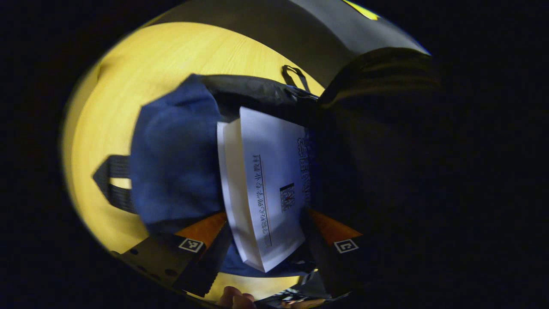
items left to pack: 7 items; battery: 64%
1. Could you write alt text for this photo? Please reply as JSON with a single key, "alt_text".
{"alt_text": "Wrist-camera view of a gripper with orange and black jaws around a white book, above a dark blue bag on a yellowish wooden surface."}
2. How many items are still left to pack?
There are 7 items left to pack.
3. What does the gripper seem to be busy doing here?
Moving a book into or out of a bag
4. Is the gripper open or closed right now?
The gripper's jaws are apart, with a white book between them.
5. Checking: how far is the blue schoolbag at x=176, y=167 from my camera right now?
0.09m
